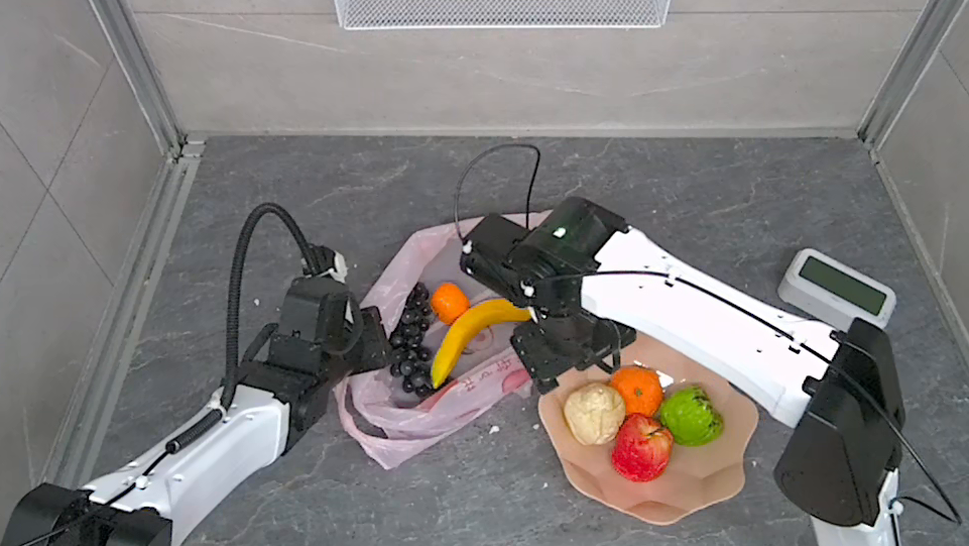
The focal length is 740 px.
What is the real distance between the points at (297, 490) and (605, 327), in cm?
42.2
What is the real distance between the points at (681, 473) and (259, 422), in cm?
50.8
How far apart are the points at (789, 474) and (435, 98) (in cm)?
84.0
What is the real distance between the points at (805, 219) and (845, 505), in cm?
68.9
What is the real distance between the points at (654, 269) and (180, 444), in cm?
36.3
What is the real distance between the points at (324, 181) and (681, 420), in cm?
64.9
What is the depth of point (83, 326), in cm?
104.1
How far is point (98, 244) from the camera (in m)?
1.05
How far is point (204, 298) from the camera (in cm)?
103.7
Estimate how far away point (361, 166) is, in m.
1.20
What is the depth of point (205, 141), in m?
1.25
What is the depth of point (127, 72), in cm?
112.2
